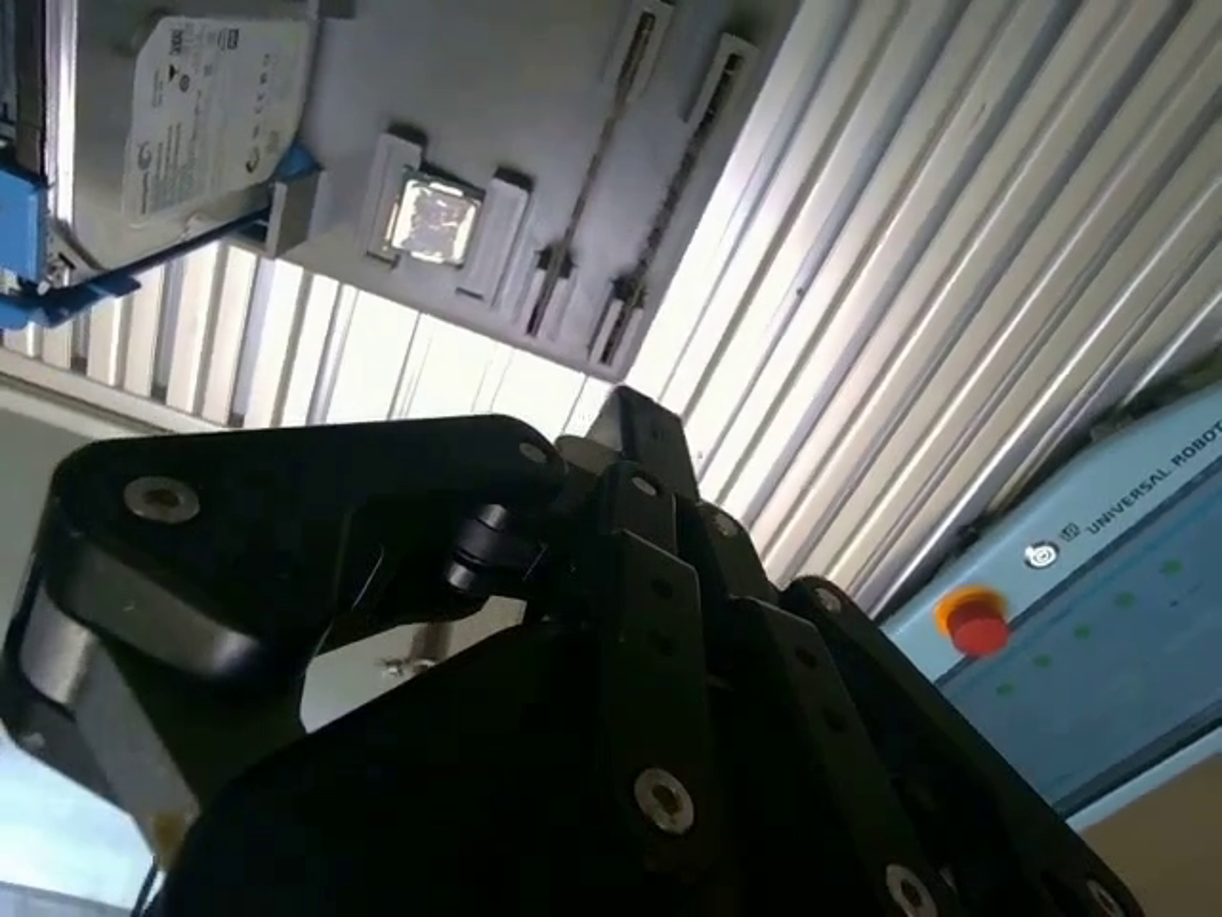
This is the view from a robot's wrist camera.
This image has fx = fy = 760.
What's the grasp width for the red button?
1: 1 centimeter
2: 2 centimeters
3: 3 centimeters
4: 7 centimeters
3
Distance, the ram near column 583, row 201 to the red button near column 974, row 623?
1: 29 centimeters
2: 50 centimeters
1
So how far away from us is the red button in this picture?
1: 27 centimeters
2: 19 centimeters
3: 54 centimeters
4: 39 centimeters
4
